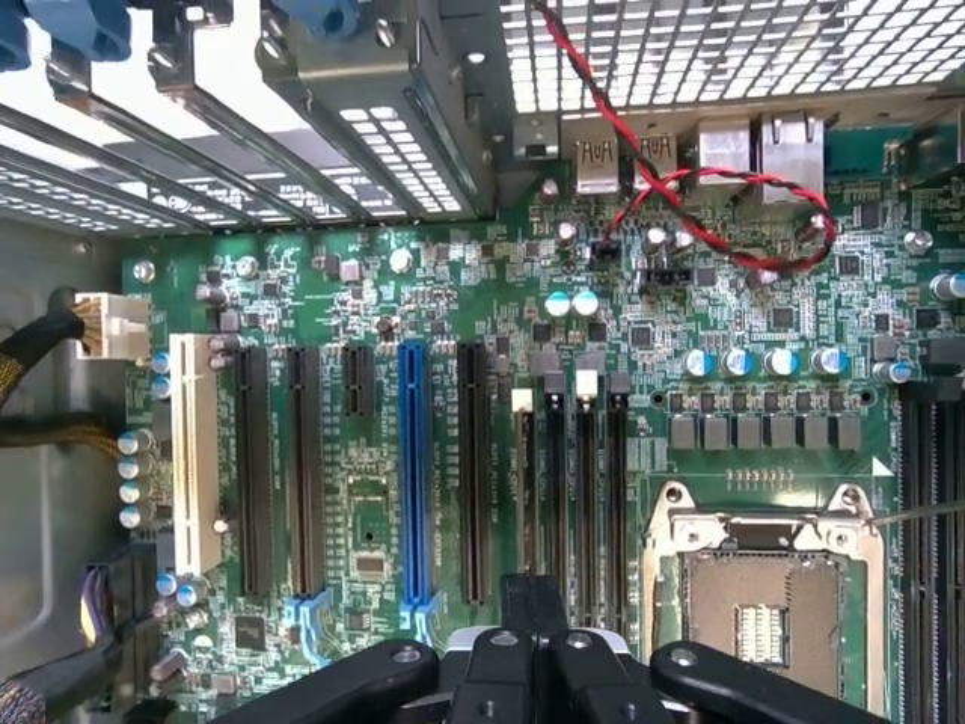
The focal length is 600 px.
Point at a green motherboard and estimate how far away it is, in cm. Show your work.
Location: (517, 463)
Opposite edges: (217, 423), (898, 426)
Apparent size = √((898 − 217)² + (426 − 423)²) = 681 px
Physical size ≈ 23.7 cm
Distance = focal length × physical size ÷ apparent size = 600 × 23.7 ÷ 681 = 20.9 cm
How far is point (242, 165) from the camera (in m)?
0.15
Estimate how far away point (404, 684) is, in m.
0.09
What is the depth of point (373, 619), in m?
0.22
